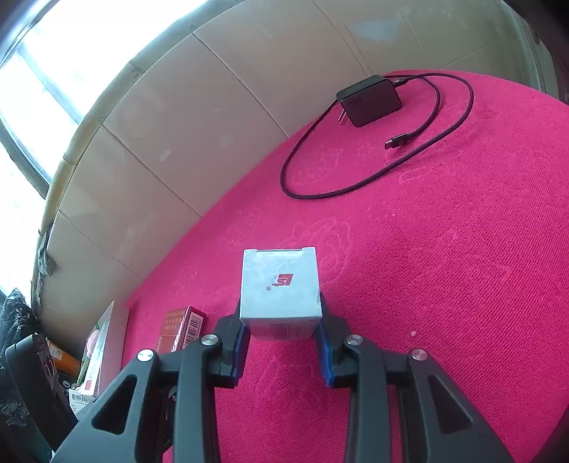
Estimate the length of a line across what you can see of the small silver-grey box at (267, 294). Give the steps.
Physical size ~ 3.3 cm
Edge pixels: (240, 295), (319, 293)
Size in pixels = sqrt((319 - 240)**2 + (295 - 293)**2) = 79 px
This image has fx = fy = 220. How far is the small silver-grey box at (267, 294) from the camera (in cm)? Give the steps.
Distance from the camera = focal length * physical size / size in pixels = 220 * 3.3 / 79 = 9.2 cm
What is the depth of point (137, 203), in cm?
31.2
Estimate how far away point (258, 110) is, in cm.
29.1
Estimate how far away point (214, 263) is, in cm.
24.0
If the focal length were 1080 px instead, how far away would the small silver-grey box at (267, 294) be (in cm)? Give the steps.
Distance from the camera = focal length * physical size / size in pixels = 1080 * 3.3 / 79 = 45.1 cm
